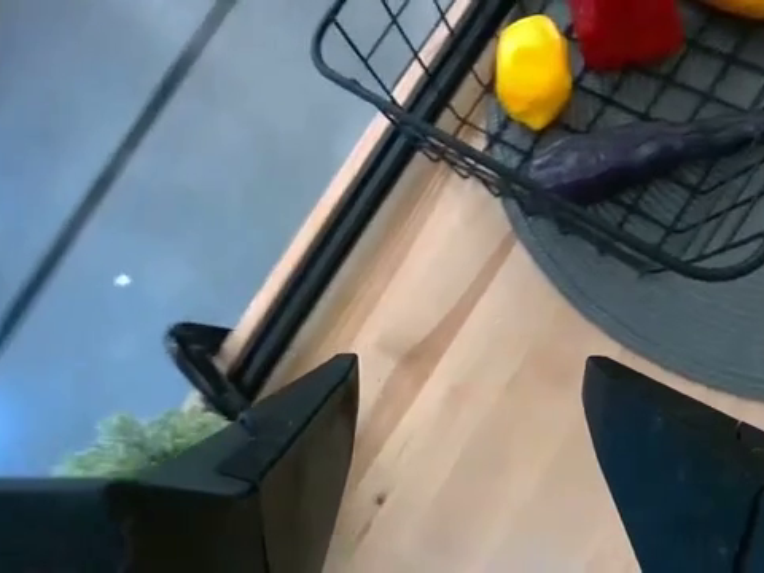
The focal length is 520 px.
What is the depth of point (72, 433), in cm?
142.9
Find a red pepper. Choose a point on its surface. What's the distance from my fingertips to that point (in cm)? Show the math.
Where the fingertips would meet: pixel (482, 381), depth ≈ 11.0 cm
Red pepper: pixel (627, 31), depth ≈ 30.3 cm
Forward = object depth − fingertip depth = 30.3 − 11.0 = 19.3 cm
Right of the fingertips ≈ 10.5 cm
Down from the fingertips ≈ -17.3 cm
Total distance = √(forward² + right² + down²) = √(19.3² + 10.5² + (-17.3)²) = 28.0 cm
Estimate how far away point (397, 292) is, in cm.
34.5
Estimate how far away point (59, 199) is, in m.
1.62
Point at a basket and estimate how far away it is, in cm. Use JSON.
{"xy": [697, 225], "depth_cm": 30.0}
